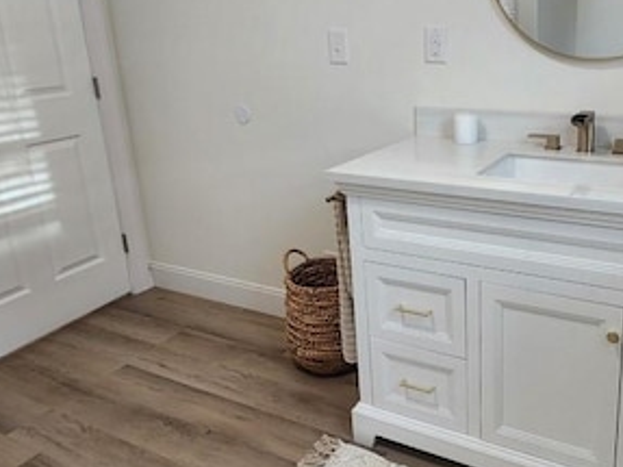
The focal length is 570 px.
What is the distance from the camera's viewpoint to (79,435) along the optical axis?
6.87 ft

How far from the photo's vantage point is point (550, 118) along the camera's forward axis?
162cm

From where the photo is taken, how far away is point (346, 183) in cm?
151

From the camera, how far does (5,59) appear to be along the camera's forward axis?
241 cm

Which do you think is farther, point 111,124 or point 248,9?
point 111,124

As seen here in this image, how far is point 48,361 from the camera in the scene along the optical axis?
8.40ft

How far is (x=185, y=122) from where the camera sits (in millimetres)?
2611

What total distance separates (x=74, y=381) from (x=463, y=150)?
167 cm

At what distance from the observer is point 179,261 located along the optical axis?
2961mm

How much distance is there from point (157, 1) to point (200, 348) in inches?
56.3

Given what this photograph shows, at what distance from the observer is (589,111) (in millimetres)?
1534

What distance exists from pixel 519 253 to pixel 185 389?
1.40m

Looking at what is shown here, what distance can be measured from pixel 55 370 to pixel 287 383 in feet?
3.01

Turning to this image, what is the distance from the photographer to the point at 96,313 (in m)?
2.91

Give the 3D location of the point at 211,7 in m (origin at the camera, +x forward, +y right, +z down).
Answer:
(2.30, -0.37, -0.90)

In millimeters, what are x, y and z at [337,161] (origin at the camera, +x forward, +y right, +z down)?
(2192, 120, -282)

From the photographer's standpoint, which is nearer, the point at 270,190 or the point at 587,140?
the point at 587,140

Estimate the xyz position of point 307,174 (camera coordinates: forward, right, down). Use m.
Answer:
(2.31, 0.01, -0.24)

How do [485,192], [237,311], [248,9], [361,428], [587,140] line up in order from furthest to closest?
[237,311], [248,9], [361,428], [587,140], [485,192]

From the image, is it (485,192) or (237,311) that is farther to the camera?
(237,311)

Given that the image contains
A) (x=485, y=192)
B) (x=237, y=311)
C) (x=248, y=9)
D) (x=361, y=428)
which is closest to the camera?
(x=485, y=192)

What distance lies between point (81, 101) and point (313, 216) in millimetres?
1146

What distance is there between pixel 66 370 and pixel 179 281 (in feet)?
2.15
